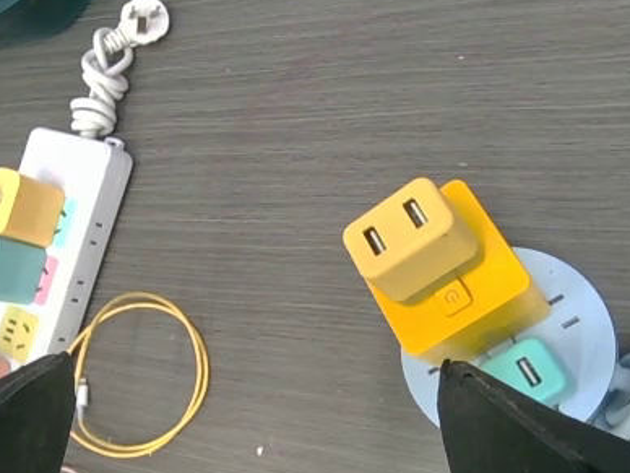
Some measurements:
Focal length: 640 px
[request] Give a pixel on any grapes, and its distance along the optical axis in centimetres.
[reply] Not in view.
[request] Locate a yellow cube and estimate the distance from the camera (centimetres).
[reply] 487,288, 25.6 centimetres
